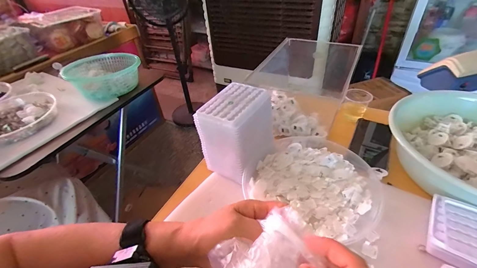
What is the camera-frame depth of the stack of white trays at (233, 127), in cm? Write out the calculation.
Edge pixels: (235, 83), (236, 182)
True span across the line of sight ≈ 20.0 cm
Apparent span = √((236 - 235)² + (182 - 83)²) = 99 px
Focal length ≈ 240 px
Distance = focal length · true span / apparent span = 240 · 20.0 / 99 = 48.5 cm
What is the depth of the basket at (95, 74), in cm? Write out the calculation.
Edge pixels: (60, 76), (140, 60)
True span across the line of sight ≈ 28.1 cm
Apparent span = √((140 - 60)² + (76 - 60)²) = 82 px
Distance = focal length · true span / apparent span = 240 · 28.1 / 82 = 82.2 cm
